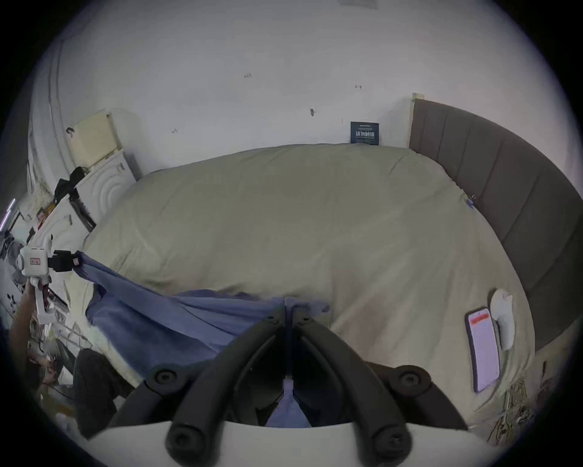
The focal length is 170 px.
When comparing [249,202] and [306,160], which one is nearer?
[249,202]

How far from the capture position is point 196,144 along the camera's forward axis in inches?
38.82

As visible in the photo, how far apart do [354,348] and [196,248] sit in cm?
39.8

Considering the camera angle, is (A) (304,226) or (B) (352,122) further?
(B) (352,122)

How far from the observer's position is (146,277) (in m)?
0.333

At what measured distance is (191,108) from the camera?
80.5 cm

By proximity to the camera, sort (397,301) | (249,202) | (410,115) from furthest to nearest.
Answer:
(410,115) → (249,202) → (397,301)

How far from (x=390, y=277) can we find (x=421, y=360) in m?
0.158

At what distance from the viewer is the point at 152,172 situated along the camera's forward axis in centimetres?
110.0

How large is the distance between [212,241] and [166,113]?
1.184 meters

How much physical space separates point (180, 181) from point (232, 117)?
0.499m

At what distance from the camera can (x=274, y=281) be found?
304 millimetres

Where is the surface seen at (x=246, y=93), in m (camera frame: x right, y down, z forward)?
(-0.259, -0.802, 0.751)

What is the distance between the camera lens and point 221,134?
0.932 metres

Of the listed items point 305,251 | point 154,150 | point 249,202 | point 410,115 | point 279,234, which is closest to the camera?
point 305,251

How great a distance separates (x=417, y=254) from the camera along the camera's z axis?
290 millimetres

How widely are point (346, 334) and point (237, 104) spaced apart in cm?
115.2

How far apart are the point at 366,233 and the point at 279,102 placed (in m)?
0.884

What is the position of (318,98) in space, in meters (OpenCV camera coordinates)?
(0.149, -0.737, 0.749)

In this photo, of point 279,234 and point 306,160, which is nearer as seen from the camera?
point 279,234

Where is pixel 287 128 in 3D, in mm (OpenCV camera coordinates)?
(-24, -617, 891)

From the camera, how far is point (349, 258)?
0.316m

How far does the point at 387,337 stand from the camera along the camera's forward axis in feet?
0.682
